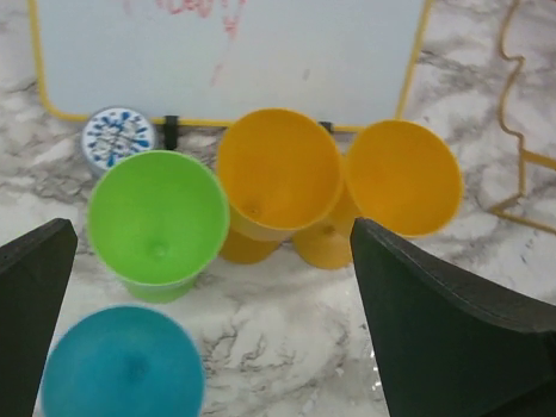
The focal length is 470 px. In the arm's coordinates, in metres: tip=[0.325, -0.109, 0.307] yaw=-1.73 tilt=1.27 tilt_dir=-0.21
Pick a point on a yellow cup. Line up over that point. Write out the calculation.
Yellow cup: at (279, 161)
Going straight down, the gripper lands at: (173, 315)
Error right in the image ≈ 0.071 m
Error up in the image ≈ 0.105 m
Image right, in the arm's axes = (cos(yaw), sin(yaw)) = (cos(-1.73), sin(-1.73)) = (-0.159, -0.987)
Image up, in the arm's axes = (-sin(yaw), cos(yaw)) = (0.987, -0.159)
Move = error right * image right + error up * image up = 0.071 * (-0.159, -0.987) + 0.105 * (0.987, -0.159) = (0.092, -0.087) m
New position = tip + move = (0.325, -0.109) + (0.092, -0.087) = (0.417, -0.196) m
Distance to move = sqrt(0.092^2 + (-0.087)^2) = 0.127 m
Lined up before the move (within 0.02 m)? 0.127 >= 0.02, so no
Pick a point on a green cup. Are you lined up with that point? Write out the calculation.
Green cup: at (156, 212)
Going straight down, the gripper lands at: (173, 315)
Error right in the image ≈ -0.020 m
Error up in the image ≈ 0.066 m
Image right, in the arm's axes = (cos(yaw), sin(yaw)) = (cos(-1.73), sin(-1.73)) = (-0.159, -0.987)
Image up, in the arm's axes = (-sin(yaw), cos(yaw)) = (0.987, -0.159)
Move = error right * image right + error up * image up = -0.020 * (-0.159, -0.987) + 0.066 * (0.987, -0.159) = (0.068, 0.009) m
New position = tip + move = (0.325, -0.109) + (0.068, 0.009) = (0.393, -0.100) m
Distance to move = sqrt(0.068^2 + 0.009^2) = 0.069 m
Lined up (within 0.02 m)? 0.069 >= 0.02, so no
